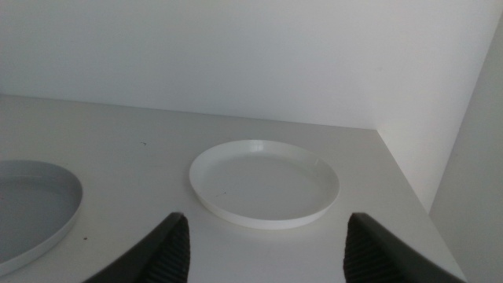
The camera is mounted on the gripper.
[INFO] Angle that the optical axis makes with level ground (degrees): 25°
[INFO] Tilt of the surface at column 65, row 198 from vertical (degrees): 86°
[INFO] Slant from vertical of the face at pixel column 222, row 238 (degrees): 90°
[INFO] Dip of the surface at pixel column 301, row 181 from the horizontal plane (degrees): 1°
